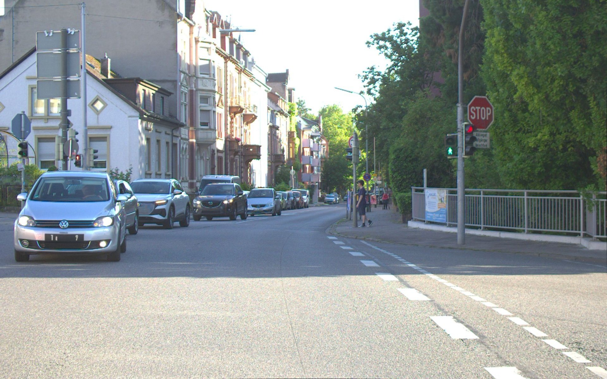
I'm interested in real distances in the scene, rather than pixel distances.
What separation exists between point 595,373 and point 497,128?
2011 centimetres

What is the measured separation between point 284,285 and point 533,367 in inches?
256

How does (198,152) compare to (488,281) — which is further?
(198,152)

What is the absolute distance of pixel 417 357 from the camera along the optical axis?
8825 millimetres

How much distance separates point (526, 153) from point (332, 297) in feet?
55.4

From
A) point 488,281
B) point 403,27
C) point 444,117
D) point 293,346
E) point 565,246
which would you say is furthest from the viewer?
point 403,27

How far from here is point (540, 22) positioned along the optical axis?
25108 millimetres

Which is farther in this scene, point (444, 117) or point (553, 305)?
point (444, 117)

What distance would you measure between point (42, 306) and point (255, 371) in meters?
4.47

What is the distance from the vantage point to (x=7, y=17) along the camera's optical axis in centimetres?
7558

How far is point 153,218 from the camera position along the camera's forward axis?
111ft

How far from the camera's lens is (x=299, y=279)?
15.5 metres

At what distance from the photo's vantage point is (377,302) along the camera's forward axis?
12613 mm

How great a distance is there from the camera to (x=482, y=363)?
28.4 feet

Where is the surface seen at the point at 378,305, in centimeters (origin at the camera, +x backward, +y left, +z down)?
(-1223, -87, 135)

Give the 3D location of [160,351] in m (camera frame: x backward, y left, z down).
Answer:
(-9.03, 1.18, 1.37)

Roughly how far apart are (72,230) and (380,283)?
5.55 metres

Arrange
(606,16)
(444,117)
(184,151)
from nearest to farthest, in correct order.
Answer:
(606,16), (444,117), (184,151)

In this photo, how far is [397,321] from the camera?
10980 mm

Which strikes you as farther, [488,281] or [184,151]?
[184,151]

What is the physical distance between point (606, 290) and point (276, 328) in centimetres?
628

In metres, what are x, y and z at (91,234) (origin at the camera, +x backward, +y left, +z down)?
(-17.72, 3.43, 0.80)

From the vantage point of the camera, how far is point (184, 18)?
74284 mm
